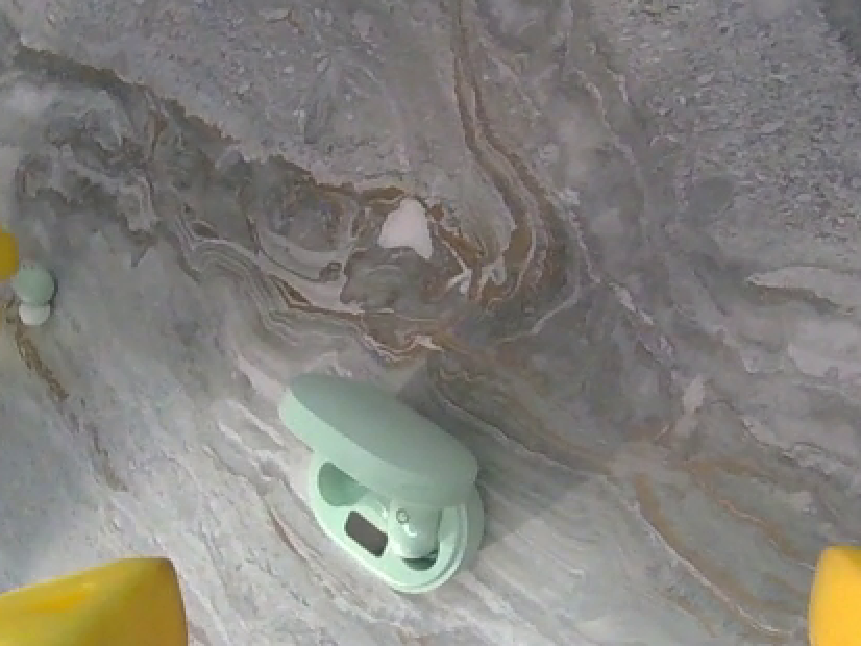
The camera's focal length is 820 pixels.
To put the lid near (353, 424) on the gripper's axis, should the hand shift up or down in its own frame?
It's down.
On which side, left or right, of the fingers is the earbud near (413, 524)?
Left.
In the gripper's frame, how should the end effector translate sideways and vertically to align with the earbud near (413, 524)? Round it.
Left 1 inch and down 3 inches.
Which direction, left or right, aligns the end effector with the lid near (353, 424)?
Left.
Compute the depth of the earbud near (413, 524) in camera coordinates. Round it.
About 9 inches.
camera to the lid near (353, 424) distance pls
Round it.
About 8 inches.
